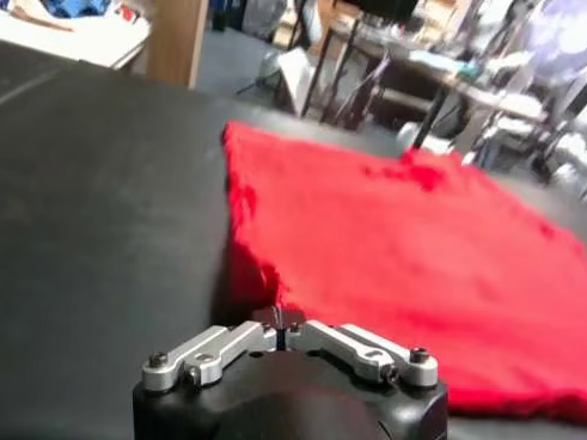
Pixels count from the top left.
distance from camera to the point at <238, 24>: 5950 mm
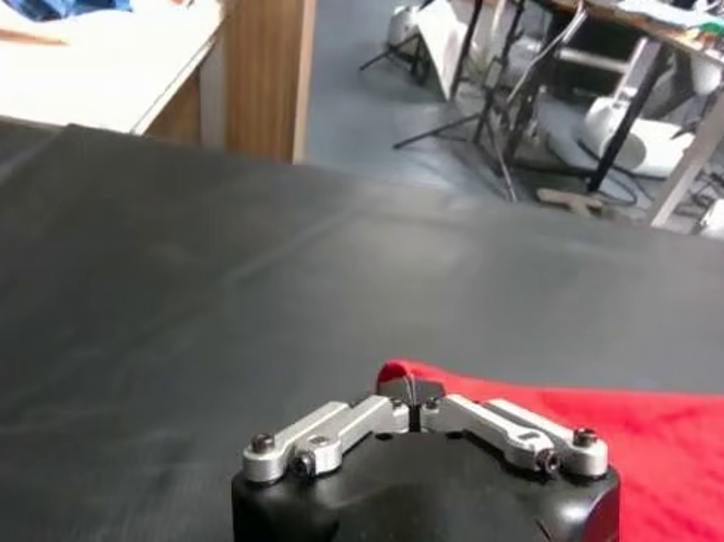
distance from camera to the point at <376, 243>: 331 mm
